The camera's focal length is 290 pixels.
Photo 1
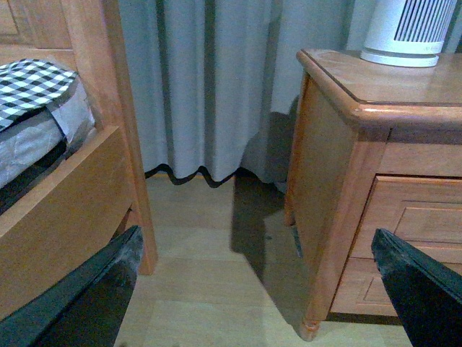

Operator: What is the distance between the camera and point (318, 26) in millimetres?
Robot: That's 749 mm.
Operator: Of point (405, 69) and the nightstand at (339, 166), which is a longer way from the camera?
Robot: It's point (405, 69).
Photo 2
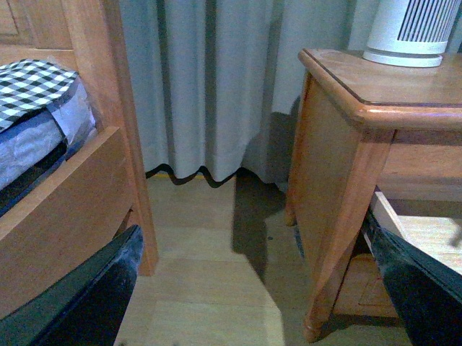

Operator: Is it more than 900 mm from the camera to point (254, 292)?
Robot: No
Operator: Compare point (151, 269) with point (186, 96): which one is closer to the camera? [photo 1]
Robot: Point (151, 269) is in front.
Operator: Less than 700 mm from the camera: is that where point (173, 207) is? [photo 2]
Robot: No
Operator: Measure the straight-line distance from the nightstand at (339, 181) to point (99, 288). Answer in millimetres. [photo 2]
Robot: Just about 368 mm.
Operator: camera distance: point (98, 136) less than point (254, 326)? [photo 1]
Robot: Yes
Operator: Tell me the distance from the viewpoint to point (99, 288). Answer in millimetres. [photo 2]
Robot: About 74 mm from the camera.
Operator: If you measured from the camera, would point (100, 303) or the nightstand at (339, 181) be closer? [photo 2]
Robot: I'd say point (100, 303).
